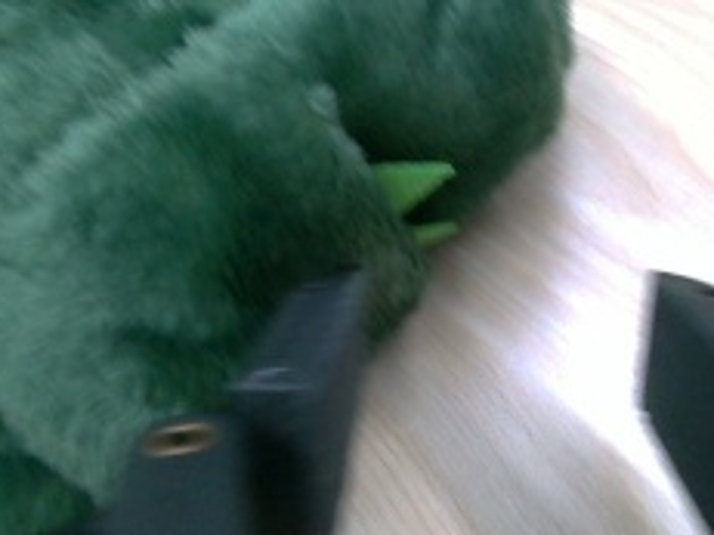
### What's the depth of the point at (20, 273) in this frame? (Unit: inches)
The camera sees the point at (20, 273) at a depth of 4.5 inches.

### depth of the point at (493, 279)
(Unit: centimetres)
From where the picture was taken, the point at (493, 279) is about 14.5 centimetres away.

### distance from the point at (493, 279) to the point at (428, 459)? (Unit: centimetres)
The segment joining the point at (493, 279) and the point at (428, 459) has a length of 4.1 centimetres.

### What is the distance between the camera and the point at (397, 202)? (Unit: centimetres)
From the lens, the point at (397, 202) is about 12.3 centimetres away.

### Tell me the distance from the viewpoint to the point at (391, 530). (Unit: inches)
The z-distance from the camera to the point at (391, 530) is 4.9 inches.

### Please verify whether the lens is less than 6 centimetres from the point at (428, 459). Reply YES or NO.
NO

